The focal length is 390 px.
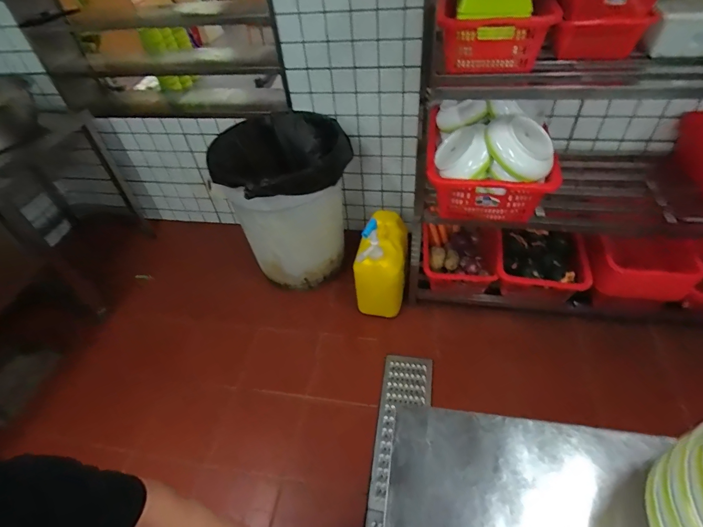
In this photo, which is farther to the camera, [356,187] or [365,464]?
[356,187]

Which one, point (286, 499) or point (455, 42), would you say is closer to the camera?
point (455, 42)

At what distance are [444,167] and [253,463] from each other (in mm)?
1254

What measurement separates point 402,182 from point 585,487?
1.472m

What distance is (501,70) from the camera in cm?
110.4

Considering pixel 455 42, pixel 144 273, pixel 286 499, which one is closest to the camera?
pixel 455 42

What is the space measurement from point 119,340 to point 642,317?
2360mm

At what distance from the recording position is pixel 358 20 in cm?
140.6

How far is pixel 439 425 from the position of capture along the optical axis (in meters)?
0.681

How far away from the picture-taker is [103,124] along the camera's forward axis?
164.0 centimetres

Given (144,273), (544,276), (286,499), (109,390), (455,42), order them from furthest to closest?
(144,273)
(109,390)
(544,276)
(286,499)
(455,42)

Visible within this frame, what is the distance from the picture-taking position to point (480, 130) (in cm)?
124.6

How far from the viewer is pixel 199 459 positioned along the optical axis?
1.462 meters

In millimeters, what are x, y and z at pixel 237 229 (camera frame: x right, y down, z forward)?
(-636, -193, 2169)

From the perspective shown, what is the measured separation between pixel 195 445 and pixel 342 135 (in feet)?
4.348

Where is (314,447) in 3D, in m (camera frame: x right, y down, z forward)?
(-0.139, 0.683, 1.444)

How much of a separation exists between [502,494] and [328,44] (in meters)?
1.484

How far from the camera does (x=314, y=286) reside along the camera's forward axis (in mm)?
1852

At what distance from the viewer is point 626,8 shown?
102.3 centimetres

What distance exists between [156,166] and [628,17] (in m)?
1.889

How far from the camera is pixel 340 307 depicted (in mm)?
1792

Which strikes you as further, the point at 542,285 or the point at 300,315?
the point at 300,315

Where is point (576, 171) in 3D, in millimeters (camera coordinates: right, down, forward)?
(964, -393, 1664)
